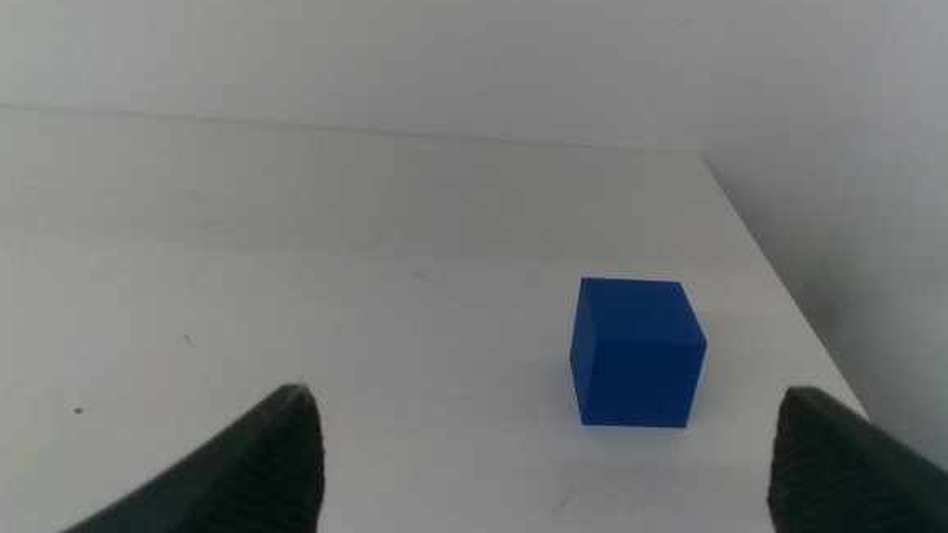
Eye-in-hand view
Operator: From the wrist camera view, is the deep-blue cube on the gripper's left side? (Y/N)
Robot: N
Operator: The deep-blue cube: how far in front of the fingers, along the direction the hand points in centimeters?
Robot: Around 18.6cm forward.
